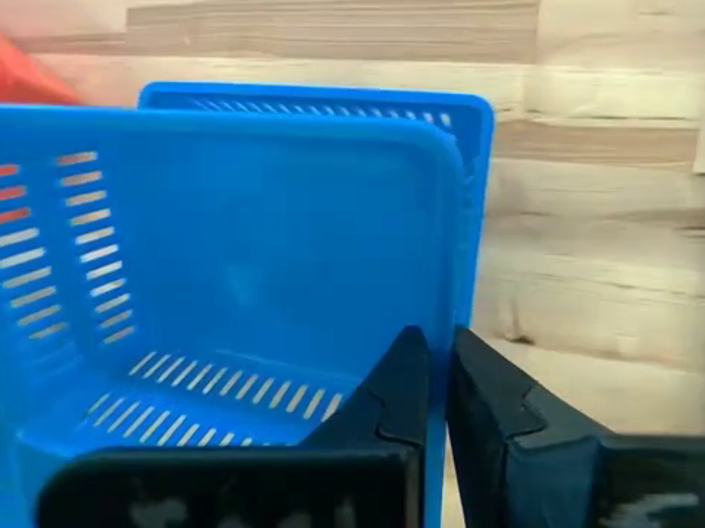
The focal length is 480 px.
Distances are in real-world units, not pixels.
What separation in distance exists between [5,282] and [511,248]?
0.199 meters

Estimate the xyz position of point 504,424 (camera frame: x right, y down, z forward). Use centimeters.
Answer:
(2.0, 2.1, 6.2)

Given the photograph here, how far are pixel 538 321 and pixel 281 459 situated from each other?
21.3 cm

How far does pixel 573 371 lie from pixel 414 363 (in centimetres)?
17.1

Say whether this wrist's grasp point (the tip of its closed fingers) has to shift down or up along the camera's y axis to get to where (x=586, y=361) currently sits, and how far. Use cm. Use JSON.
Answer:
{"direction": "down", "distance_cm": 2.8}

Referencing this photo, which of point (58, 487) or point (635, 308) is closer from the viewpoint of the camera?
point (58, 487)

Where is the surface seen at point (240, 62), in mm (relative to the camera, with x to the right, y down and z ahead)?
(-59, -108, 259)

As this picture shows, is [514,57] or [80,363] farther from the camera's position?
[514,57]

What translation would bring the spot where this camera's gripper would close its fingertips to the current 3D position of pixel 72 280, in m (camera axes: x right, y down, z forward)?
(-0.115, -0.013, 0.064)

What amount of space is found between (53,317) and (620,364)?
23.4 cm

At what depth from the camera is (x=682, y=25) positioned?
0.195 m

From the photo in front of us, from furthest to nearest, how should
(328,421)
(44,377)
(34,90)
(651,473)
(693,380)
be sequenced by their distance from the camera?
(34,90)
(693,380)
(44,377)
(328,421)
(651,473)

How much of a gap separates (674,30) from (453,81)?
98mm

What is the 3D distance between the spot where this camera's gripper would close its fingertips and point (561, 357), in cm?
14.3

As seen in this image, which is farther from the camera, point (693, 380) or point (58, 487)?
point (693, 380)

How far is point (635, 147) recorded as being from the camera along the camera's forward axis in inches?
8.06

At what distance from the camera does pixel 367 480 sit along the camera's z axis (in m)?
0.035

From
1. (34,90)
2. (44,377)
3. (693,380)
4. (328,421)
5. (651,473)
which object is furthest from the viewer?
(34,90)

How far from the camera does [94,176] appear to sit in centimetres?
17.0

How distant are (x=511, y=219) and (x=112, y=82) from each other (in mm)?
238

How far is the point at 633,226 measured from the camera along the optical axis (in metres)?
0.208

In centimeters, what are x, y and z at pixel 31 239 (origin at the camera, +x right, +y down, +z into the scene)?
(-10.3, -0.8, 16.1)

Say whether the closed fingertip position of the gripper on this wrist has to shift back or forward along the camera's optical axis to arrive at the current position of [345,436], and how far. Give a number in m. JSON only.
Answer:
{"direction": "back", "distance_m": 0.048}

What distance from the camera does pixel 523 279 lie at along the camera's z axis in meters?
0.225

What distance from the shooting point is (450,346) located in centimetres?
9.1

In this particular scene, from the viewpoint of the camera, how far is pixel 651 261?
0.679ft

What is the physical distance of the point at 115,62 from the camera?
0.283 m
